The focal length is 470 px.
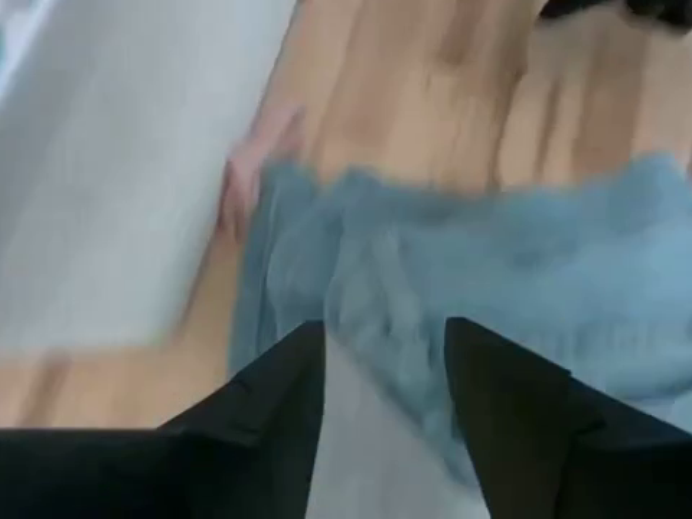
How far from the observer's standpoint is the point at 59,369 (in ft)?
0.992

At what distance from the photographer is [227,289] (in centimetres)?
32.4

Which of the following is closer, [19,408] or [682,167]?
[19,408]

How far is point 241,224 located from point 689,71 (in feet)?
1.306

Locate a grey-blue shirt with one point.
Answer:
(560, 274)

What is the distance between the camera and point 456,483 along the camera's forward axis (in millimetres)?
291

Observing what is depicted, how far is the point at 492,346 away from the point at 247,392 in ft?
0.153

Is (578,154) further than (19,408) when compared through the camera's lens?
Yes

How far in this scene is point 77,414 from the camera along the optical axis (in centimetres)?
29.7

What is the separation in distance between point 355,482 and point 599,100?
13.87 inches

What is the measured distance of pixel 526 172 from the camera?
367 millimetres

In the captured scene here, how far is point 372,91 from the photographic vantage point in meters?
0.372

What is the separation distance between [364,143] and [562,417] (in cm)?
31.9

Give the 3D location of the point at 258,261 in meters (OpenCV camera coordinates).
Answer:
(-0.062, 0.002, 0.328)

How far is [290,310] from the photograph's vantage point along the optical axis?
1.045ft

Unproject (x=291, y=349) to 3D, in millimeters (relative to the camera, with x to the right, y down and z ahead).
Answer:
(-10, 17, 89)

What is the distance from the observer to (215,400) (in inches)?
2.64
